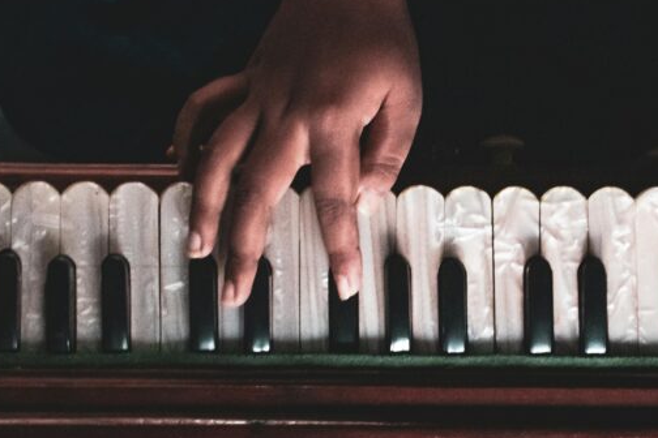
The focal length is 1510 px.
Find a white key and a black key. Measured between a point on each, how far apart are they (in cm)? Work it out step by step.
White key: pixel (34, 253), depth ~ 65.6 cm
Black key: pixel (5, 301), depth ~ 65.1 cm
Difference across the image ~ 2.3 cm
Depth difference = 65.6 - 65.1 = 0.5 cm
Distance = sqrt(difference across the image**2 + depth difference**2) = sqrt(2.3**2 + 0.5**2) = 2.4 cm
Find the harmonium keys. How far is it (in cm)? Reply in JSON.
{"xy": [458, 278], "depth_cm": 65.9}
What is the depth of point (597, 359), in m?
0.663
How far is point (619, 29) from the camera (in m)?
0.828
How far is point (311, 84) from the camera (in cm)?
66.3
